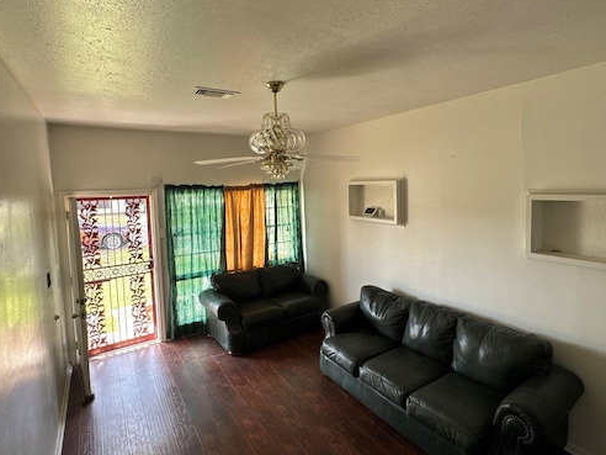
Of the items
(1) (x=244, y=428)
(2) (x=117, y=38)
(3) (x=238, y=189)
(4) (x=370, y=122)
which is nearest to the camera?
(2) (x=117, y=38)

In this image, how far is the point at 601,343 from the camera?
230cm

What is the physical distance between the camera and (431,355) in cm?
313

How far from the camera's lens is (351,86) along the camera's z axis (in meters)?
2.56

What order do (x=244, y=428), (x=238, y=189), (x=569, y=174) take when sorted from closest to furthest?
(x=569, y=174) < (x=244, y=428) < (x=238, y=189)

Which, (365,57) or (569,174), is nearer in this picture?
(365,57)

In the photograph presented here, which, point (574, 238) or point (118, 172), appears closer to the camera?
point (574, 238)

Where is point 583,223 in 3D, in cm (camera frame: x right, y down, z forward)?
(198, -3, 237)

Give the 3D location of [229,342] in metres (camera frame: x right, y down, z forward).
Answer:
(-0.85, 1.33, 4.26)

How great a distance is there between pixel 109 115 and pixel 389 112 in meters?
2.80

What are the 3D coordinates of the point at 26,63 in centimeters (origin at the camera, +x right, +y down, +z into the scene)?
(-155, -93, 201)

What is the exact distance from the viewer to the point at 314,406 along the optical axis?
328cm

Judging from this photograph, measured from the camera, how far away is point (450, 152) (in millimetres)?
3153

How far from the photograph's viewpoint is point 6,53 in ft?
6.11

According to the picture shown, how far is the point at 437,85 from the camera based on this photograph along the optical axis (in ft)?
8.44

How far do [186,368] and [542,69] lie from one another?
4318 millimetres

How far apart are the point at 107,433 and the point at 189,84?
2.88 m

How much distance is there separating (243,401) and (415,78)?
3.18 metres

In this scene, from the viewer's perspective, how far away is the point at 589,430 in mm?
2427

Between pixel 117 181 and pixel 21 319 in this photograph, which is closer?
pixel 21 319

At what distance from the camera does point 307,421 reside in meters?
3.09

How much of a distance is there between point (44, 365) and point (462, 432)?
2.82 meters

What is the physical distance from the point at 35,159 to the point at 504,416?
373cm
